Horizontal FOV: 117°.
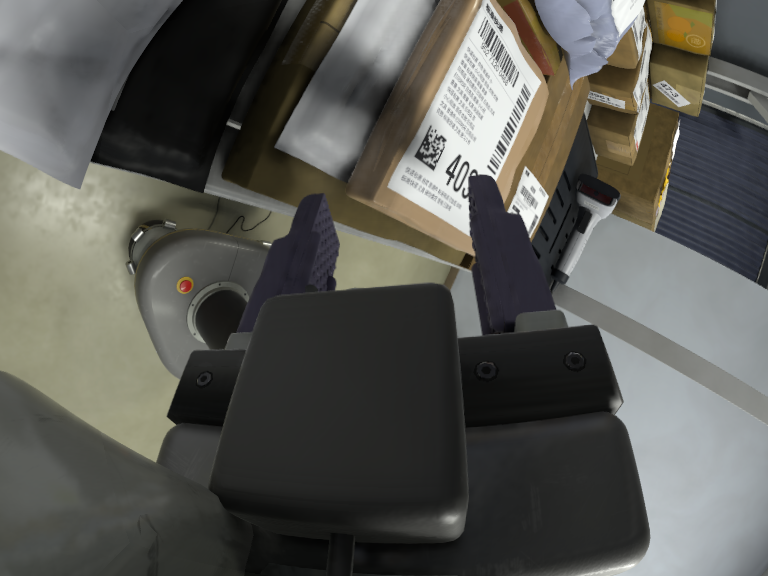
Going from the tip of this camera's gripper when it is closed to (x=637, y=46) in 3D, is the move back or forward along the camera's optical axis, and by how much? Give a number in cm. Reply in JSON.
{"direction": "forward", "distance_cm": 15.0}

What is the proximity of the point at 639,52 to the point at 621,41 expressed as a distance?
0.164ft

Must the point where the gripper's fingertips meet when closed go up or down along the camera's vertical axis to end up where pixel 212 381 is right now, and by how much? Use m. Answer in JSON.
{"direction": "down", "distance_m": 0.053}

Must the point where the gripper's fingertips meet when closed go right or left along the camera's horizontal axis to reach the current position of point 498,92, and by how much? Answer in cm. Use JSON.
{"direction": "right", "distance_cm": 6.2}

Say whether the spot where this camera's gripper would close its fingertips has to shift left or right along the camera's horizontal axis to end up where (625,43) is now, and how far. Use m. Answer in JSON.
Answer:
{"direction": "right", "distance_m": 0.261}

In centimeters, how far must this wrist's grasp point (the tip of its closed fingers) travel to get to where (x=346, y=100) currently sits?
6.2

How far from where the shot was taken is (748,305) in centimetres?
122.3

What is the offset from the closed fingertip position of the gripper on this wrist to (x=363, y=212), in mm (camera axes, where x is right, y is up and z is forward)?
(-19, 12, 61)

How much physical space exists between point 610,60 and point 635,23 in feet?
0.233

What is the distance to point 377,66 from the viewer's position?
0.162 m

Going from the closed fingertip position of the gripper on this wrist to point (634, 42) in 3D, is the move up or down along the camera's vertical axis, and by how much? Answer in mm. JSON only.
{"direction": "up", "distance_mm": 245}

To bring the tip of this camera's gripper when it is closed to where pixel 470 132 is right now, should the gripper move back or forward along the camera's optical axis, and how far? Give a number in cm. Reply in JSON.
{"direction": "forward", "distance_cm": 4.0}

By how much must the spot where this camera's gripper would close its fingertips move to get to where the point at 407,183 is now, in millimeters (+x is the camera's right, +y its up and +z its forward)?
(5, 19, 24)

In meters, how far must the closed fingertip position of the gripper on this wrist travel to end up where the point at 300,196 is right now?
0.057

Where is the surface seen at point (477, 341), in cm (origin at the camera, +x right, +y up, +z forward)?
(1.9, -1.1, 7.3)

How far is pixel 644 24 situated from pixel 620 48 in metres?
0.078

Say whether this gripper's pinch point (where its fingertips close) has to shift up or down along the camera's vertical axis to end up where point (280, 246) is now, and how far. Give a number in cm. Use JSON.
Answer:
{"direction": "down", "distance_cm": 1.8}

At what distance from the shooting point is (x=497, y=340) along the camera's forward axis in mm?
72

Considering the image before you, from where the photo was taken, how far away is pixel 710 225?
355.2 cm

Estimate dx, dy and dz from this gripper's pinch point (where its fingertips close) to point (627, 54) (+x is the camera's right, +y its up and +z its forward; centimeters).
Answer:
(27.6, 23.9, 15.9)
